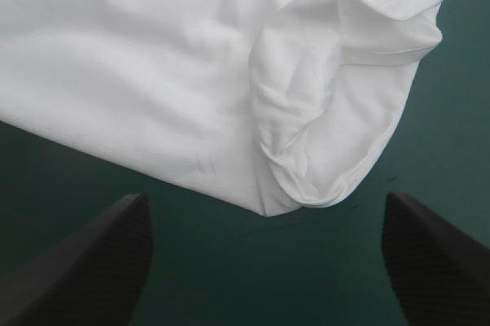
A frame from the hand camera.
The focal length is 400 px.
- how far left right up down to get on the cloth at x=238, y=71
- Pointing the fingers straight at the cloth calls for a shift of 0.017 m to the left and 0.003 m up.
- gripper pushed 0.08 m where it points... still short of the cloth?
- yes
